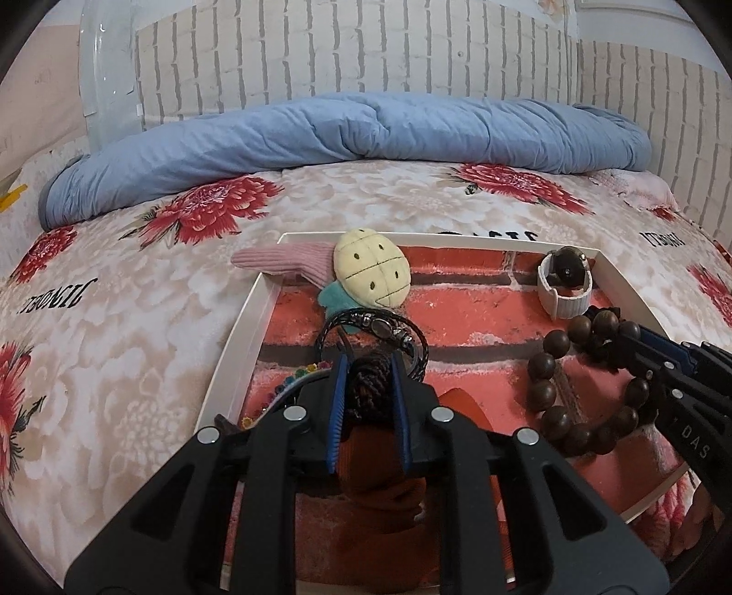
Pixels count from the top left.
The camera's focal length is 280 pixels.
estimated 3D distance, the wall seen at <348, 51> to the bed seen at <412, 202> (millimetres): 755
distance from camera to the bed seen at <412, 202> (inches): 14.3
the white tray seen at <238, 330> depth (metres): 0.149
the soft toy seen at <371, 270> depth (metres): 0.180
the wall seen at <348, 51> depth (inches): 26.8
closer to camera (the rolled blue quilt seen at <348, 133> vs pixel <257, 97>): rolled blue quilt seen at <348, 133>
